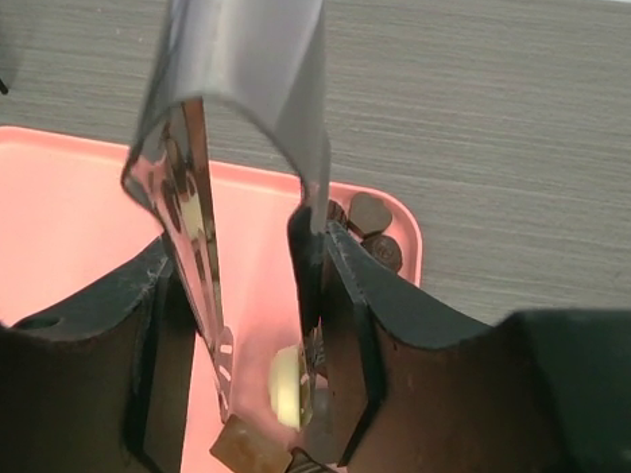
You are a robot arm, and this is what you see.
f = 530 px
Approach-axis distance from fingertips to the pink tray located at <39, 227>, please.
10.1cm more.
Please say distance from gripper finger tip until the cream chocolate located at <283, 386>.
The cream chocolate located at <283, 386> is 14.4cm away.
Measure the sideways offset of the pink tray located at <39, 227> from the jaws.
That's 14.1cm to the left.
